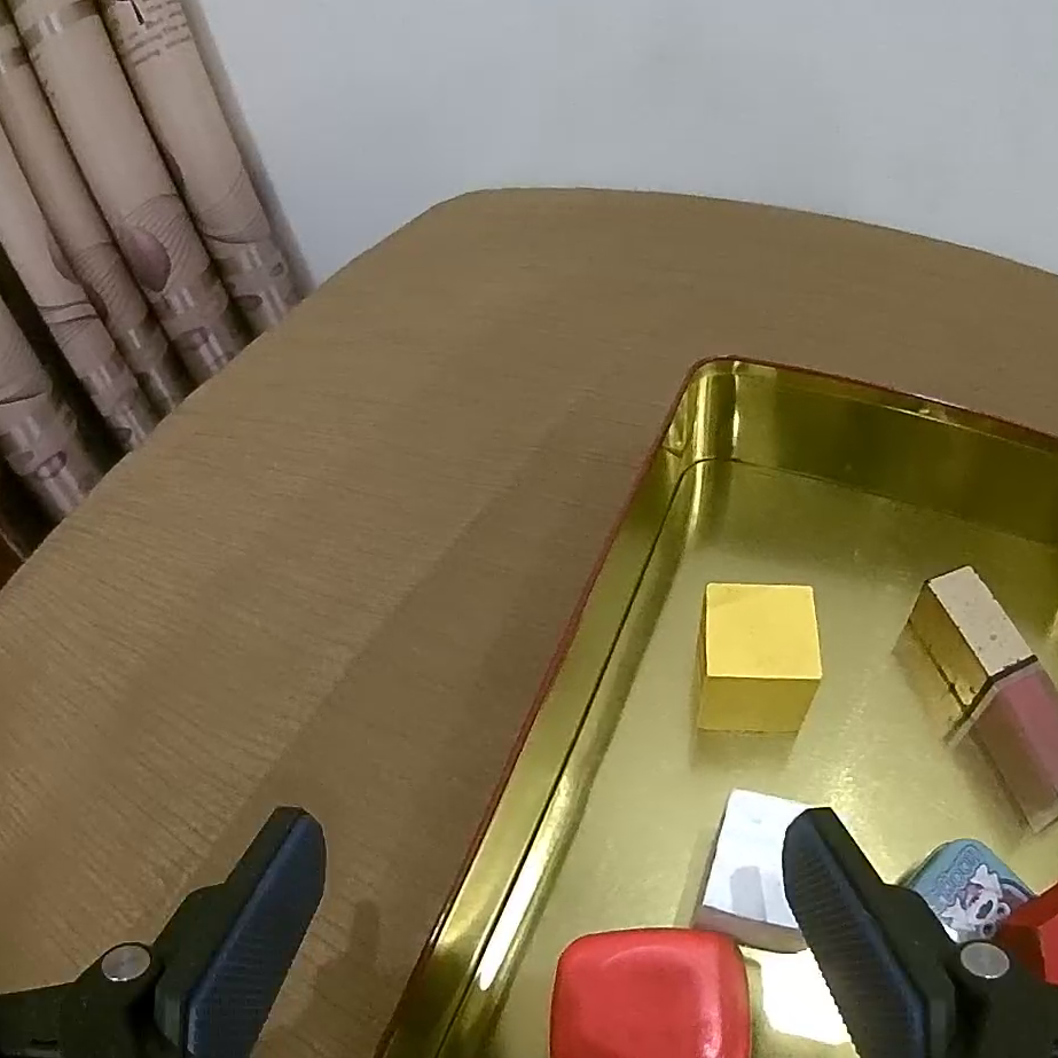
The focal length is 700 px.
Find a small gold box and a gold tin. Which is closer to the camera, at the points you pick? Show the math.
Small gold box: at (763, 669), depth ≈ 17.1 cm
Gold tin: at (840, 488), depth ≈ 23.4 cm
Compare the depths: 17.1 < 23.4
Answer: small gold box
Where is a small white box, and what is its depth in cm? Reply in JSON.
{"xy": [744, 892], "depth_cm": 13.8}
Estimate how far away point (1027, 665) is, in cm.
16.9
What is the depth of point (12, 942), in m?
0.165
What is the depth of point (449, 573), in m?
0.234
